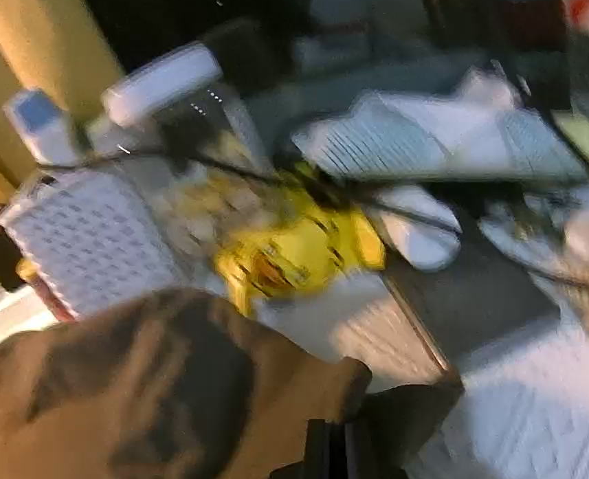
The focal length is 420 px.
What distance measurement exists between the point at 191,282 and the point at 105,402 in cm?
9.5

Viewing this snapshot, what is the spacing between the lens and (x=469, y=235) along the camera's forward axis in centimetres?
21.5

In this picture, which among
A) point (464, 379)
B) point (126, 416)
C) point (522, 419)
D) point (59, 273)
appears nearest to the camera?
point (522, 419)

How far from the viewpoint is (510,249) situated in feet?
0.67

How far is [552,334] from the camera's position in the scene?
156mm

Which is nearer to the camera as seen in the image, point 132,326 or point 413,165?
point 413,165

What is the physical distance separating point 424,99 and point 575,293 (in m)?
0.12

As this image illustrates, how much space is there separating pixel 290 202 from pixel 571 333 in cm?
15.6

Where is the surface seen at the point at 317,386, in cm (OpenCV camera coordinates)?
(0.9, 6.3, 17.4)

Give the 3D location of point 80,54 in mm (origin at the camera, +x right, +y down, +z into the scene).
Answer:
(-145, -131, 243)

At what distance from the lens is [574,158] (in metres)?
0.19

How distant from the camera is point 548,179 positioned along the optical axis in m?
0.20

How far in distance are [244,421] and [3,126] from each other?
13.53 inches

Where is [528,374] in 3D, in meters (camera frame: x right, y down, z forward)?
(0.095, 0.052, 0.147)

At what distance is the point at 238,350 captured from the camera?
0.660 ft

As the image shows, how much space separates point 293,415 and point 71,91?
0.25 metres

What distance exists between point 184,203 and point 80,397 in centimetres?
13.0

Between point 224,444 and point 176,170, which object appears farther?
point 176,170

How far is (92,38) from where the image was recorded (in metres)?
0.24

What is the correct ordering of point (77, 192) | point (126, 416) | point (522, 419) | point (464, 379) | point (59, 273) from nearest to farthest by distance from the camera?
1. point (522, 419)
2. point (464, 379)
3. point (126, 416)
4. point (77, 192)
5. point (59, 273)

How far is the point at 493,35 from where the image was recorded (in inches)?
17.60

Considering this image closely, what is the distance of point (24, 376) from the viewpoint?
235 millimetres

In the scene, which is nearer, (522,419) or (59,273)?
(522,419)
